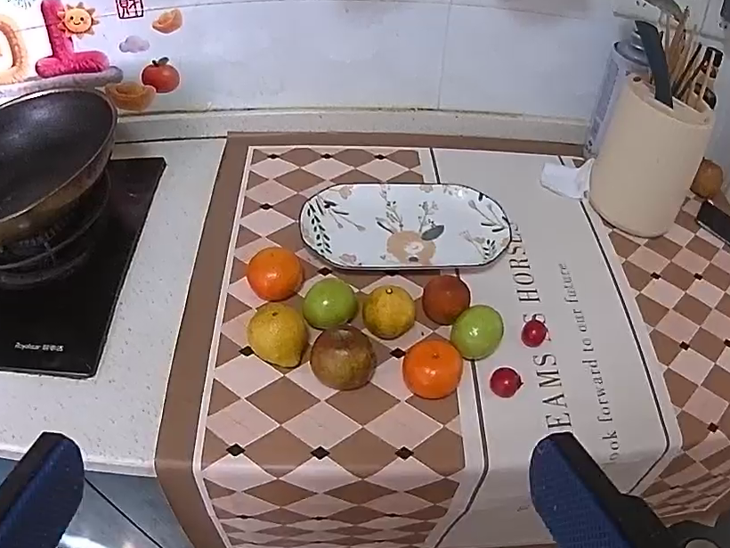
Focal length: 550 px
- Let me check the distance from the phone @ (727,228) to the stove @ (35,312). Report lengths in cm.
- ~103.3 cm.
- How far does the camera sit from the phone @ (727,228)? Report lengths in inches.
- ~27.1 in.
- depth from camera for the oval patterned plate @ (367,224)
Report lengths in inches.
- ~27.7 in.
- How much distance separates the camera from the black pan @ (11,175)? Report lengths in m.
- ~0.715 m.
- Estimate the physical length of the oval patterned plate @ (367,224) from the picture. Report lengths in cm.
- ~27.4 cm.
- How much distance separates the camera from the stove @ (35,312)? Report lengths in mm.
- ~626 mm.
